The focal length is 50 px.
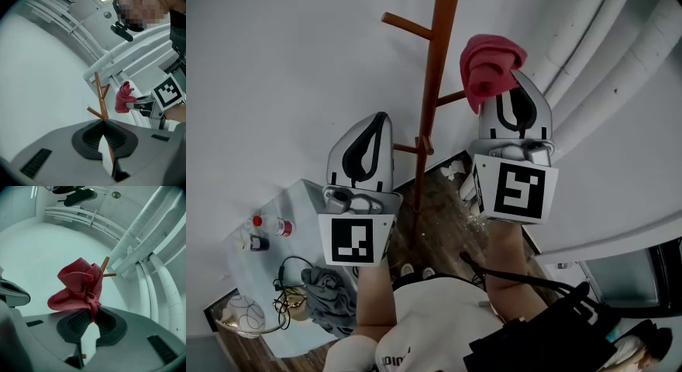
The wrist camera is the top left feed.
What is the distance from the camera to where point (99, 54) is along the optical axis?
116.1 centimetres

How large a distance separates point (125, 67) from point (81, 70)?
0.664m

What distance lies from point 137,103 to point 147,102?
31 mm

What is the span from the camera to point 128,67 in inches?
28.20

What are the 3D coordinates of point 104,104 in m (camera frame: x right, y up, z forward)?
(0.058, -0.059, 0.282)

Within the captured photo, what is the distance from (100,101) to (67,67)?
583 mm

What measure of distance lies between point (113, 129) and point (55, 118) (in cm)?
33.9

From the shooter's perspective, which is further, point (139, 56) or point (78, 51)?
point (78, 51)

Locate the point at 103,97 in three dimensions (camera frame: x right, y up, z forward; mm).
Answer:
(55, -23, 299)

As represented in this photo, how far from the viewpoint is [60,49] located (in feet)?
2.151

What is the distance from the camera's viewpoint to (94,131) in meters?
0.076

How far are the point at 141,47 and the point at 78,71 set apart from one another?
0.972 metres

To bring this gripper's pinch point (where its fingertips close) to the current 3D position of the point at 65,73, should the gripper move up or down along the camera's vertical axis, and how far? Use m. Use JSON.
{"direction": "up", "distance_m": 0.252}

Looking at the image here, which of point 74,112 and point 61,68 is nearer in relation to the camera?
point 74,112

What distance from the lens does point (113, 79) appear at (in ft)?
2.516

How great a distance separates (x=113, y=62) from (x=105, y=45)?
1.097 metres

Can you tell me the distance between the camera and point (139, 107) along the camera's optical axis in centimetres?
13.0

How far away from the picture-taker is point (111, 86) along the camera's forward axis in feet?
3.219

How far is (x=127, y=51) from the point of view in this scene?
576mm

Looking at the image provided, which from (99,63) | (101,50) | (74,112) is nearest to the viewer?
(74,112)

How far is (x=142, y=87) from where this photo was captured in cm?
58.8

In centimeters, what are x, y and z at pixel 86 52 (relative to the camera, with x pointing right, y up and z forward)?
(-22.3, 112.6, 135.5)

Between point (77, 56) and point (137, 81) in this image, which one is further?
point (77, 56)

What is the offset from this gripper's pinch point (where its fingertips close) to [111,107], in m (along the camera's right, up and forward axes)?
(0.275, -0.192, 0.735)

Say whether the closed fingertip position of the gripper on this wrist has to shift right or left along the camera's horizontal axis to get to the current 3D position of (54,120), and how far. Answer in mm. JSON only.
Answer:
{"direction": "left", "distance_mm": 251}

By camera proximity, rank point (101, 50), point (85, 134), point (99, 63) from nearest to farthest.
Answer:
point (85, 134), point (99, 63), point (101, 50)

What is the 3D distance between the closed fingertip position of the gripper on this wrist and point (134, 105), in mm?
116
